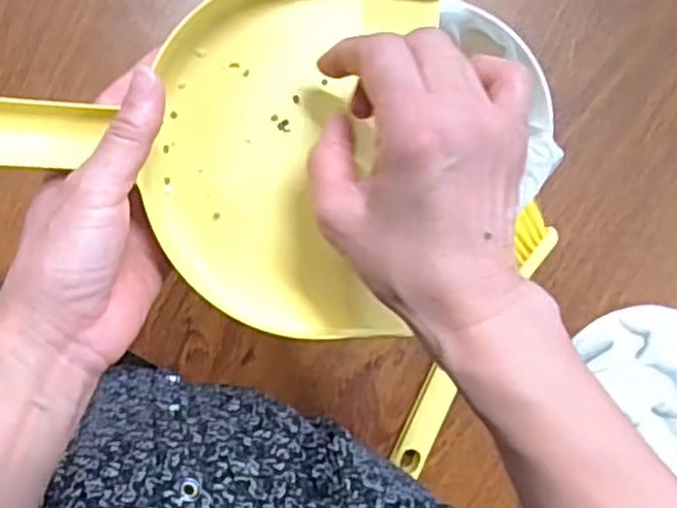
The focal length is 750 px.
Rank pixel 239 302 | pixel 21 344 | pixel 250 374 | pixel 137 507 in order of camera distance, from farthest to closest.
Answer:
pixel 250 374, pixel 239 302, pixel 137 507, pixel 21 344

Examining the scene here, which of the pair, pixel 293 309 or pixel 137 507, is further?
pixel 293 309

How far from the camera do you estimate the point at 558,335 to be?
32.4cm

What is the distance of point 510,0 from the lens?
59.9 cm

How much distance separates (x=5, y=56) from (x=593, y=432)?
467 mm

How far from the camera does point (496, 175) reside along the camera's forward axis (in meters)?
0.32

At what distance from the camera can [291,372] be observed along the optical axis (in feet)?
1.91

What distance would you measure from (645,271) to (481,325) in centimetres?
35.9

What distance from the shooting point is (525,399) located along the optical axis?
1.021ft

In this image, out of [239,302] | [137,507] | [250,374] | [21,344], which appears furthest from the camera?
[250,374]

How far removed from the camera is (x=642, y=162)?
2.043 feet

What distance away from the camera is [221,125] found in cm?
38.2

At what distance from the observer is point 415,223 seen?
1.005 feet

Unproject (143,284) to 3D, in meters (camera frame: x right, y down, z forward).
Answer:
(-0.091, 0.014, 0.346)

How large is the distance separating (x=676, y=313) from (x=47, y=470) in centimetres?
50.3

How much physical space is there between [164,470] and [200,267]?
0.325ft

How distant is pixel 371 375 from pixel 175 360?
0.15 metres

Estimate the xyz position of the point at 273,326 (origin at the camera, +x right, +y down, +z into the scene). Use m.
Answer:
(-0.033, 0.037, 0.379)

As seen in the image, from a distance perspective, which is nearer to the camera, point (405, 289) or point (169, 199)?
point (405, 289)

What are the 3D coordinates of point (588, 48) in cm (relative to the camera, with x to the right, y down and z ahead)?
(19.6, -16.3, 61.1)

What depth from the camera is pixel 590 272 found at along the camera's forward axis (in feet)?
2.02

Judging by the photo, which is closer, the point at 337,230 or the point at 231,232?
the point at 337,230

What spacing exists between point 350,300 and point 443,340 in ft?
0.29
